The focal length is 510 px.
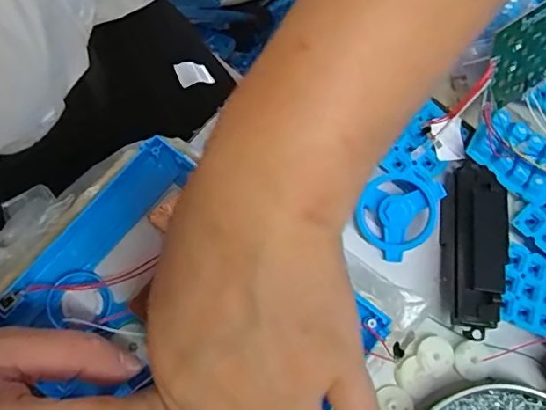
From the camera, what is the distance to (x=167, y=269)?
191 millimetres

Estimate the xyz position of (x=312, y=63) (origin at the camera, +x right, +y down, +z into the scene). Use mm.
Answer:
(13, -46, 168)

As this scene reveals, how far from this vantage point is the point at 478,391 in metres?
0.291

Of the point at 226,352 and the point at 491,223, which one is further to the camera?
the point at 491,223

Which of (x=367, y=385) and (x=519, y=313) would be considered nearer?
(x=367, y=385)

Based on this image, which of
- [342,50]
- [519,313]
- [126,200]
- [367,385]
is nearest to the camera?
[342,50]

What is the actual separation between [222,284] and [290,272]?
0.081ft

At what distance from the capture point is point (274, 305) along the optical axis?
18.3 cm

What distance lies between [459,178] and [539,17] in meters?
0.098

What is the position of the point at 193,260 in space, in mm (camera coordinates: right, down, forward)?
(-29, 20, 185)

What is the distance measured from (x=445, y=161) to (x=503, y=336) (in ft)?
0.385

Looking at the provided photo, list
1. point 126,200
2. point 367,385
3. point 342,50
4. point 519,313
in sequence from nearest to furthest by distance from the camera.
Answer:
1. point 342,50
2. point 367,385
3. point 126,200
4. point 519,313

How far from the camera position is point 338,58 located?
0.165m

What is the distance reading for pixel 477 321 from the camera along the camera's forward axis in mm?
291

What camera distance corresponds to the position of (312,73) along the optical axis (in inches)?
6.64

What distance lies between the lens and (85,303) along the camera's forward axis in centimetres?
26.5

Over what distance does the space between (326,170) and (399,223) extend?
149 mm

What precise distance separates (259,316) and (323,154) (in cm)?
6.2

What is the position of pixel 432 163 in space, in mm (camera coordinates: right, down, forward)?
(105, -28, 338)

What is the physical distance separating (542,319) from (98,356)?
0.857 ft

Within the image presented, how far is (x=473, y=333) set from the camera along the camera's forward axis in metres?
0.297

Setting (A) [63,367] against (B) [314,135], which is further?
(A) [63,367]

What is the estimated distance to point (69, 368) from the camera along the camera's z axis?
212mm
